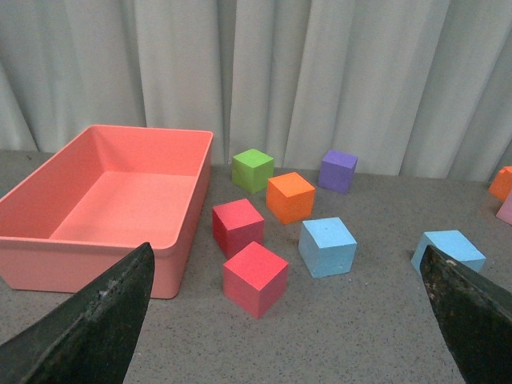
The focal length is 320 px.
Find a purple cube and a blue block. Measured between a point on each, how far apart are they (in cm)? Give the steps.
Purple cube: pixel (338, 164), depth ≈ 62.9 cm
Blue block: pixel (328, 246), depth ≈ 43.3 cm
Difference in the image plane ≈ 14.6 cm
Depth difference = 62.9 - 43.3 = 19.6 cm
Total distance = √(difference in the image plane² + depth difference²) = √(14.6² + 19.6²) = 24.4 cm
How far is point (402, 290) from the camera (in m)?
0.452
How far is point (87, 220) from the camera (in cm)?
54.4
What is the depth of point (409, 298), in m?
0.440
